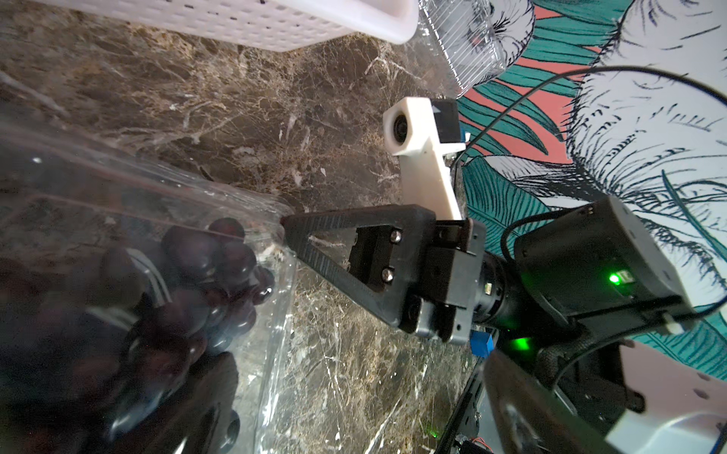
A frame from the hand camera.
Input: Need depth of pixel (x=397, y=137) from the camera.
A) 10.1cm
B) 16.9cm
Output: B
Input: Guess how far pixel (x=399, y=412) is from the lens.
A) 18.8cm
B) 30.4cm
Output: B
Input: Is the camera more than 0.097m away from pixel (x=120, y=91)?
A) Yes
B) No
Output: A
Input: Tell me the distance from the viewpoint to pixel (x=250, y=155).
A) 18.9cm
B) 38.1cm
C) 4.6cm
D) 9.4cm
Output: A
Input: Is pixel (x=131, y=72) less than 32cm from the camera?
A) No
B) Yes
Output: B
